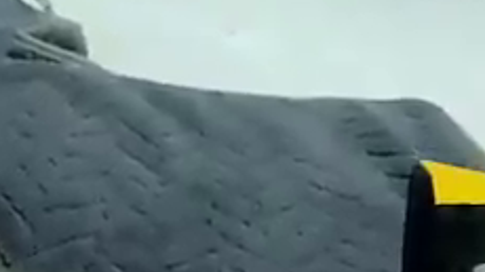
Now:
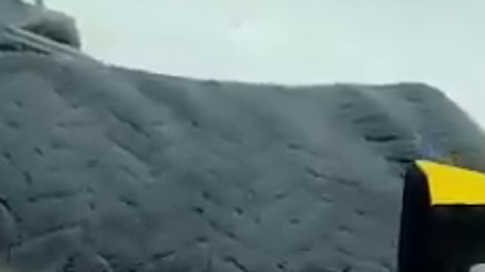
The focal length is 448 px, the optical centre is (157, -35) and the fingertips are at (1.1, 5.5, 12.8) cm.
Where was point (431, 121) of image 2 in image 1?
[429, 137]
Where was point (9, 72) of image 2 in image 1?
[21, 81]
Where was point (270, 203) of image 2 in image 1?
[277, 215]
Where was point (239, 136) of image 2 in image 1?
[244, 147]
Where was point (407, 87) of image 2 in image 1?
[408, 102]
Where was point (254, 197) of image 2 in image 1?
[260, 208]
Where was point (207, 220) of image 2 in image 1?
[217, 231]
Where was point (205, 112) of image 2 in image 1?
[211, 123]
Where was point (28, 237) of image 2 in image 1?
[44, 247]
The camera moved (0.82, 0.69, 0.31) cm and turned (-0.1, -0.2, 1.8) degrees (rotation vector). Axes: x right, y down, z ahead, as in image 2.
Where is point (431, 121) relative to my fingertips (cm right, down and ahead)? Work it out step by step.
Same point in image 1: (429, 137)
Lens distortion: too large to triangulate
Depth: about 21.8 cm
Right of the camera: about 16.2 cm
Down from the camera: about 9.3 cm
Offset = (right, down, depth) - fingertips = (16.2, 9.3, 21.8) - (1.1, 5.5, 12.8) = (15.1, 3.8, 9.0) cm
Between the fingers? no
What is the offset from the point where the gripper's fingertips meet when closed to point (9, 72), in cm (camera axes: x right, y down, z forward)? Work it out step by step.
Same point in image 1: (21, 81)
Lens distortion: too large to triangulate
Depth: about 24.5 cm
Right of the camera: about -8.6 cm
Down from the camera: about 6.3 cm
Offset = (right, down, depth) - fingertips = (-8.6, 6.3, 24.5) - (1.1, 5.5, 12.8) = (-9.7, 0.8, 11.7) cm
Between the fingers? no
